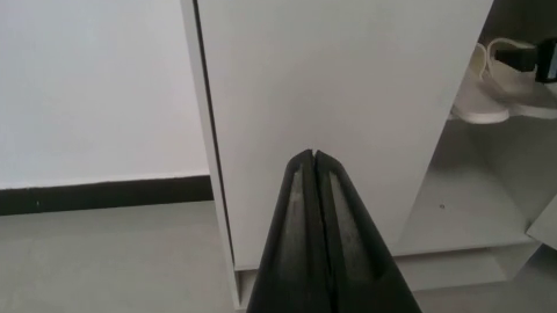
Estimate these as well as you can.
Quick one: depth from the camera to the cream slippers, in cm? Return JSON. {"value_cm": 42.8}
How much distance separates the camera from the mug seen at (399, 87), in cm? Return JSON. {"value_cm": null}
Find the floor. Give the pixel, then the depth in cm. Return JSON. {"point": [65, 279], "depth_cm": 61.5}
